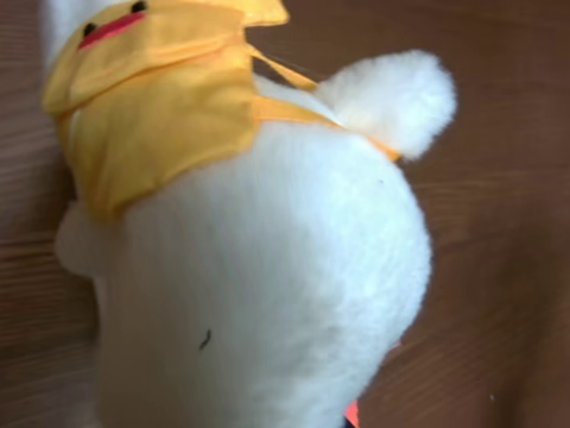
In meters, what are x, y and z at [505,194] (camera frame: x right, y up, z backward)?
(0.278, 0.025, -0.512)

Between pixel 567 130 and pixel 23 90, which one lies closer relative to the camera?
pixel 23 90

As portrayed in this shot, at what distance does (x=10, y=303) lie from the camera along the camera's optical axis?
9.70 inches

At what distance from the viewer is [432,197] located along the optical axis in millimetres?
450

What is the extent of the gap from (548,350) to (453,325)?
0.584 ft

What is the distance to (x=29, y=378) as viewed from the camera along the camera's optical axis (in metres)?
0.248

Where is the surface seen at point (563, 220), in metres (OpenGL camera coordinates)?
(0.388, -0.009, -0.569)

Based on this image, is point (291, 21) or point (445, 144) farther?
point (445, 144)

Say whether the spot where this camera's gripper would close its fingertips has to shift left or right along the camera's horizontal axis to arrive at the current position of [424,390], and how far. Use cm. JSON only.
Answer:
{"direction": "right", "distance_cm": 15.5}

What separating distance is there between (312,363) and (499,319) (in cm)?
49.2

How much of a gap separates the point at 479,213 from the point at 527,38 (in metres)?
0.285

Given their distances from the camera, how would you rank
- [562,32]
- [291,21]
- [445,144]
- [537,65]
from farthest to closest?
1. [562,32]
2. [537,65]
3. [445,144]
4. [291,21]

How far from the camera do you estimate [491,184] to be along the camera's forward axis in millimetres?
501

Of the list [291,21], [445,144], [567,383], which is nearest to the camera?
[291,21]

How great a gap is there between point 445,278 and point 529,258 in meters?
0.156

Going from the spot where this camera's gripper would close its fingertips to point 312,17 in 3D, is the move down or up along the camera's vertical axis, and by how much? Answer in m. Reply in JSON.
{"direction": "up", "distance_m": 0.233}

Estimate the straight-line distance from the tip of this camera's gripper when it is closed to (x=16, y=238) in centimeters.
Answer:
23.8

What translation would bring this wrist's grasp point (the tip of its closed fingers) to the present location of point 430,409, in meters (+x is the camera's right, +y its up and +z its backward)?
(0.162, -0.173, -0.324)

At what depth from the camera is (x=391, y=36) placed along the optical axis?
0.444m

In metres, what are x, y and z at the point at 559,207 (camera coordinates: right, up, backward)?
(0.382, 0.009, -0.567)

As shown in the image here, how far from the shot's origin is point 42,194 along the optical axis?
262 mm

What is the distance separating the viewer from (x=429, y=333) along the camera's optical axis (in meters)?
0.427

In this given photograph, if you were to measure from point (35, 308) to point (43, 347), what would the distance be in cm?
2.8

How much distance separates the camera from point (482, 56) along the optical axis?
51.9 centimetres

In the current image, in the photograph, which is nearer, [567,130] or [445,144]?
[445,144]

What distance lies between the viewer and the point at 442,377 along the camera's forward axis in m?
0.431

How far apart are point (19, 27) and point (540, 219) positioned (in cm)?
62.1
